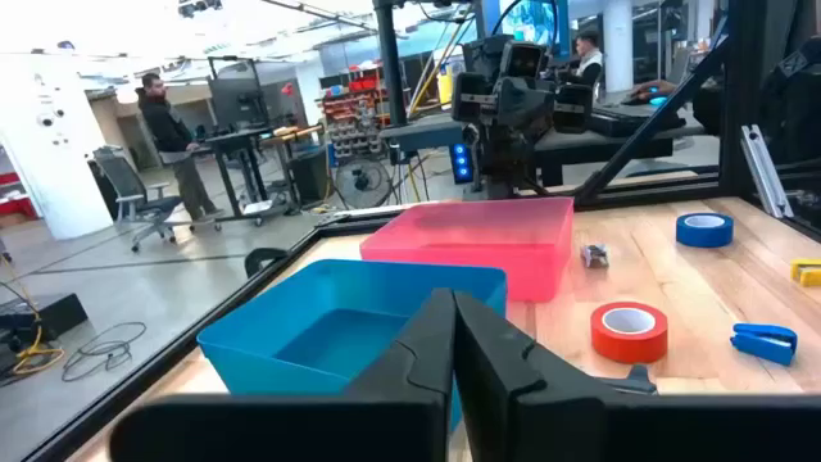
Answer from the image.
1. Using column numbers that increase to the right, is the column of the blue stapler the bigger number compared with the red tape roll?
Yes.
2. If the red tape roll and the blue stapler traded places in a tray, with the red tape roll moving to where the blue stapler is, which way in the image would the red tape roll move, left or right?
Right.
